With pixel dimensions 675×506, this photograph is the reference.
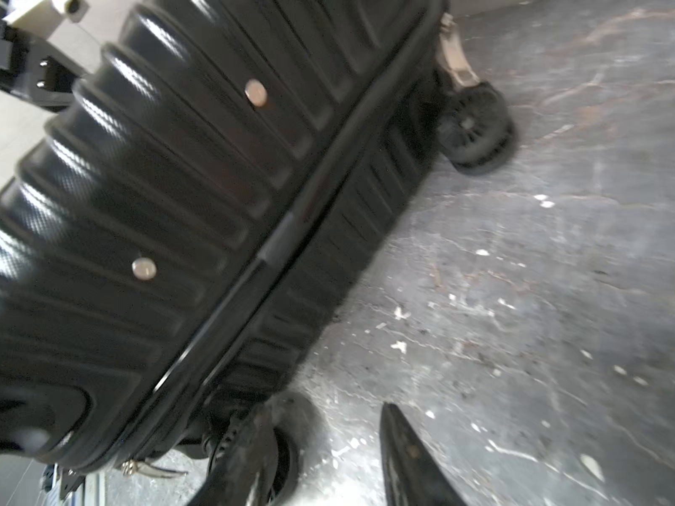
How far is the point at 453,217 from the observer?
0.792 feet

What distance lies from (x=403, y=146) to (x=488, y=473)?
216mm

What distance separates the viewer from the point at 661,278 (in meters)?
0.15

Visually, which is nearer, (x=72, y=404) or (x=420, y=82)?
(x=72, y=404)

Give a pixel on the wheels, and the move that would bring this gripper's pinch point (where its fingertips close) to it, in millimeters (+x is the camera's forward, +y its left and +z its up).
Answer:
[476,126], offset (126, -109, 142)

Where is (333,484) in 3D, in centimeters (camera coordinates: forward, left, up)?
(20.0, 0.3, -15.2)

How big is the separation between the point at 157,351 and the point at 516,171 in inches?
11.08

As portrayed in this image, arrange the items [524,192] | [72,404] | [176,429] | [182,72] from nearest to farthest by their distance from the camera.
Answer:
[182,72] < [72,404] < [176,429] < [524,192]

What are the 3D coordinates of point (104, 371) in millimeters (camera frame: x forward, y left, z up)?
(152, 127, -60)

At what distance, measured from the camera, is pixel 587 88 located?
0.23 m

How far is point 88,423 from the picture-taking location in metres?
0.16

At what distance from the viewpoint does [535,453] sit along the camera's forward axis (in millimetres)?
152

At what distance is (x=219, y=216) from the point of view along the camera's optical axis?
0.16m

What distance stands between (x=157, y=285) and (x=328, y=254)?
0.389 ft

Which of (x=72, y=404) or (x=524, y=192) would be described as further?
(x=524, y=192)

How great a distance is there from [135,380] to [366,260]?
0.19 metres

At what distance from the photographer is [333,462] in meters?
0.21

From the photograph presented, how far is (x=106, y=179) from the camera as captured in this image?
12.5cm
